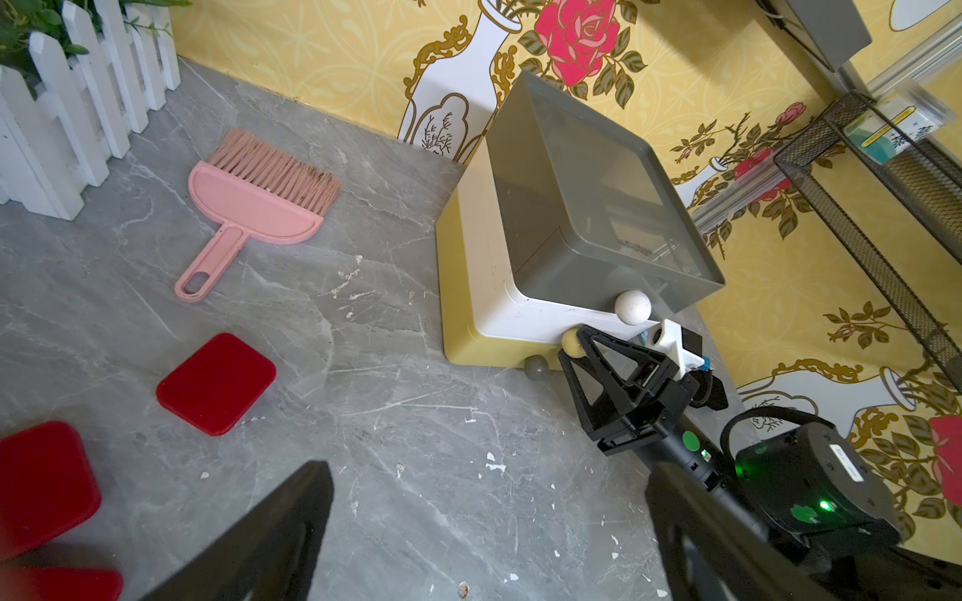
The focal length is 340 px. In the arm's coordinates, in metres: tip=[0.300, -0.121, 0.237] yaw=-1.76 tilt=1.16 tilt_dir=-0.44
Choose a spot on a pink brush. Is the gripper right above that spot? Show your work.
Pink brush: at (268, 195)
Where the gripper would land: (334, 524)
Error right in the image ≈ -0.136 m
Error up in the image ≈ 0.271 m
Image right, in the arm's axes = (cos(yaw), sin(yaw)) = (cos(-1.76), sin(-1.76)) = (-0.188, -0.982)
Image up, in the arm's axes = (-sin(yaw), cos(yaw)) = (0.982, -0.188)
Move = error right × image right + error up × image up = -0.136 × (-0.188, -0.982) + 0.271 × (0.982, -0.188) = (0.292, 0.083) m
New position = tip + move = (0.300, -0.121) + (0.292, 0.083) = (0.592, -0.038) m
Distance to move = √(0.292² + 0.083²) = 0.304 m
Lined up (within 0.02 m)? 0.304 ≥ 0.02, so no
